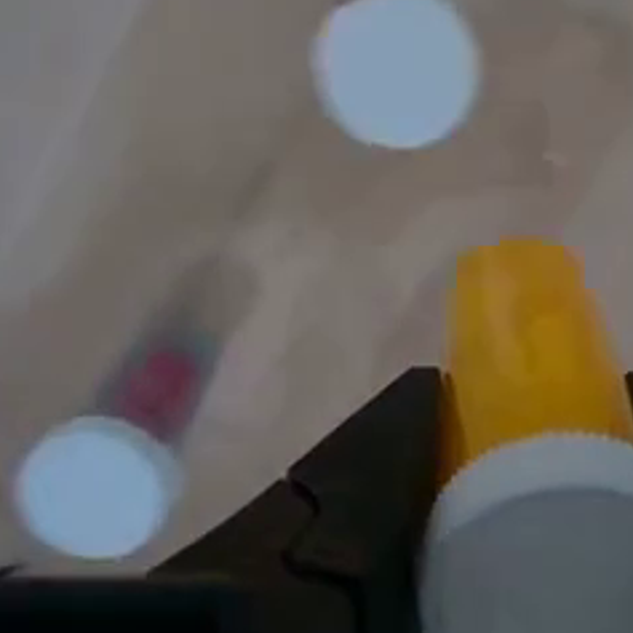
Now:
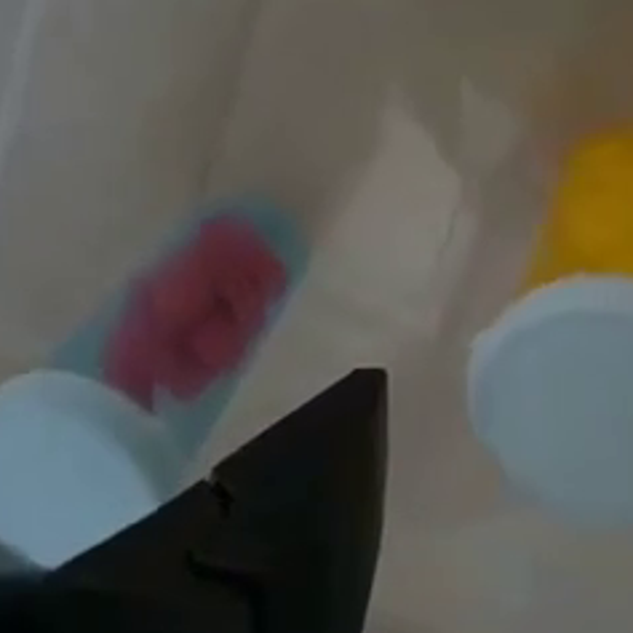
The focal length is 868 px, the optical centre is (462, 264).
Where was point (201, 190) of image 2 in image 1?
[155, 334]
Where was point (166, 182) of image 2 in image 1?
[130, 327]
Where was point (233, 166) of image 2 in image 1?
[184, 319]
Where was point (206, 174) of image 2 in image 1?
[162, 323]
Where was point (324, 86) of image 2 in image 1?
[260, 271]
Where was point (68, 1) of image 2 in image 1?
[85, 197]
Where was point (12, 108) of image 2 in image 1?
[19, 264]
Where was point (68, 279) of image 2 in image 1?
[28, 394]
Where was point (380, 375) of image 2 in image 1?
on the gripper
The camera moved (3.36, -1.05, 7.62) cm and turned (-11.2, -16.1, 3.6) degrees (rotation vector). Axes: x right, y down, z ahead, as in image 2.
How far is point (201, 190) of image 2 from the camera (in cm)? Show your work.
Match in image 1: (155, 334)
Lens distortion: small
Corrected for the turn = (155, 334) rotated by (11.2, 16.1, -3.6) degrees = (410, 174)
Disparity in x = 410 − 201 = 209 px
Pixels from centre = 410 − 462 = -52 px
Depth = (focal length × move right − pixels from centre × move ahead) / disparity = (868 × 3.36 − (-52) × 7.62) / 209 = (2916.48 − (-396.24)) / 209 = 3312.72 / 209 = 15.9 cm
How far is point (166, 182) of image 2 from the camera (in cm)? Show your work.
Match in image 1: (130, 327)
Lens distortion: small
Corrected for the turn = (130, 327) rotated by (11.2, 16.1, -3.6) degrees = (388, 169)
Disparity in x = 388 − 166 = 222 px
Pixels from centre = 388 − 462 = -74 px
Depth = (focal length × move right − pixels from centre × move ahead) / disparity = (868 × 3.36 − (-74) × 7.62) / 222 = (2916.48 − (-563.88)) / 222 = 3480.36 / 222 = 15.7 cm
